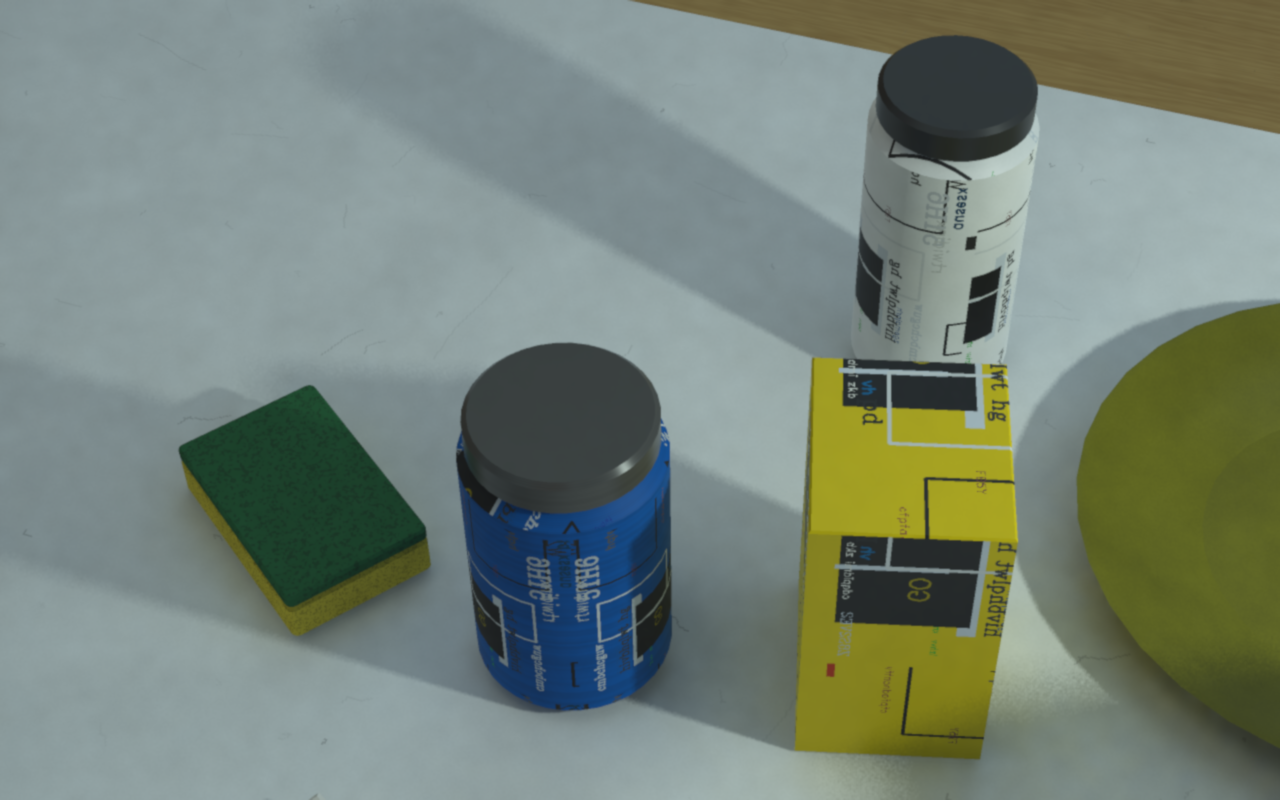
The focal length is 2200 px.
> Say the depth of the sponge seen at (305, 509).
[A] 41.3 cm
[B] 82.8 cm
B
> Depth-wise, which is further back, point (447, 512) or the box seen at (903, 556)?
[A] the box seen at (903, 556)
[B] point (447, 512)
B
> For the jar seen at (944, 202) and point (147, 11), which is farther from the camera?
[A] the jar seen at (944, 202)
[B] point (147, 11)
B
